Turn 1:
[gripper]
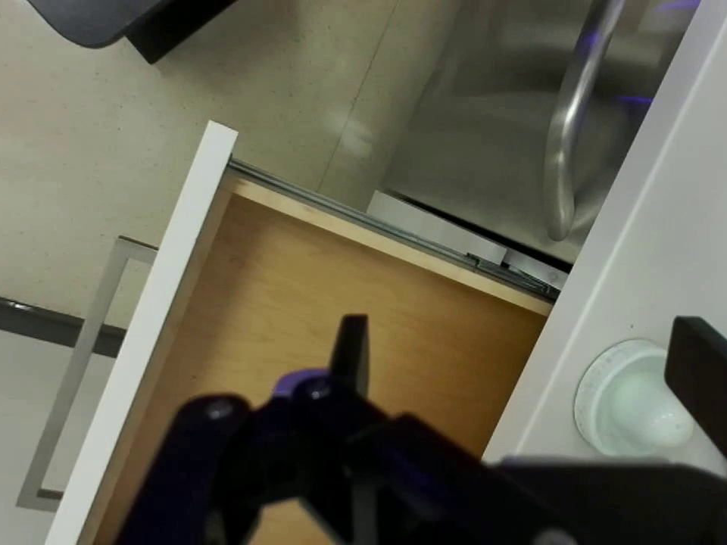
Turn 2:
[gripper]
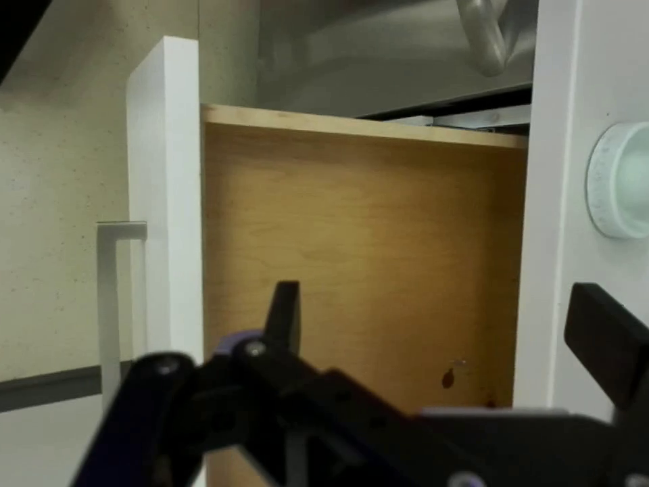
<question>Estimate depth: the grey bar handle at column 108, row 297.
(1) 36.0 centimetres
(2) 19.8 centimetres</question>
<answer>(1)</answer>
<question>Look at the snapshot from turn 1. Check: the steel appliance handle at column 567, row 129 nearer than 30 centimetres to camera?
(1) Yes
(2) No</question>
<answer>(2)</answer>
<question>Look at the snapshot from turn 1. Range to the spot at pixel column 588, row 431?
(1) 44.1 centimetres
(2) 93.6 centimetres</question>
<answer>(1)</answer>
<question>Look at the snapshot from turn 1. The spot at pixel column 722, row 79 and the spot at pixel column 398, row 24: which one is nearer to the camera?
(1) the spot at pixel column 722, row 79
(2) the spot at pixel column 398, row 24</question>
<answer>(1)</answer>
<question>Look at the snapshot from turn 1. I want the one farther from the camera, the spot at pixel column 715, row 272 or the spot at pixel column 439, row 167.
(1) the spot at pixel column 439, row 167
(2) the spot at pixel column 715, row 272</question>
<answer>(1)</answer>
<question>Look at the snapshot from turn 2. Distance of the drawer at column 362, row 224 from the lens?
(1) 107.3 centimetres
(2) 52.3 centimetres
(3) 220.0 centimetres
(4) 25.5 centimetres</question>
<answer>(2)</answer>
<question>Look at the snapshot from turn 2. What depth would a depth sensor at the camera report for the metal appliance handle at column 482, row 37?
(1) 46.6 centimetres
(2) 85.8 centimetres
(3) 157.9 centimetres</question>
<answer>(1)</answer>
